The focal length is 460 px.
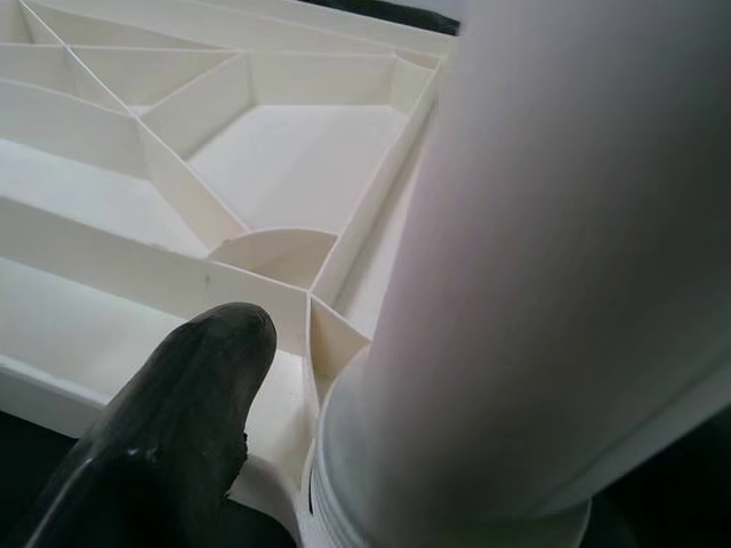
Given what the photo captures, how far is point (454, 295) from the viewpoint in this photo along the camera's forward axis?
6.1 centimetres

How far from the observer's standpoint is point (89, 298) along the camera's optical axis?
143 mm

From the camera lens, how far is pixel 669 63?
65 millimetres

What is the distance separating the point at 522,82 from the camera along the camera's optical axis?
0.085 meters

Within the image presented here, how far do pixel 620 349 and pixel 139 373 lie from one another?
0.074 metres

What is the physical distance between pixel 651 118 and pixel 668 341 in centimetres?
3.6

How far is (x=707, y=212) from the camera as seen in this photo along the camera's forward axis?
0.064 metres

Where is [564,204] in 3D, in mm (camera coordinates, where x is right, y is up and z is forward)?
(32, 10, 74)

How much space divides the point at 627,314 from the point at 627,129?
0.029m

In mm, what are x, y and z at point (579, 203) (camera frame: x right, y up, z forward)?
(33, 10, 72)

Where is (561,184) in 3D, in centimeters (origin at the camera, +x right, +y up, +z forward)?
(3.1, 1.3, 7.4)

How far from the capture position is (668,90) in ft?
0.214

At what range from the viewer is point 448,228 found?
0.220 feet

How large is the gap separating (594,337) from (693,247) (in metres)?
0.021

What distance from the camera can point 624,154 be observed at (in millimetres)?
68

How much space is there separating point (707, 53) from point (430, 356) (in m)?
0.057

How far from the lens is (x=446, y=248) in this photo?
6.6 centimetres
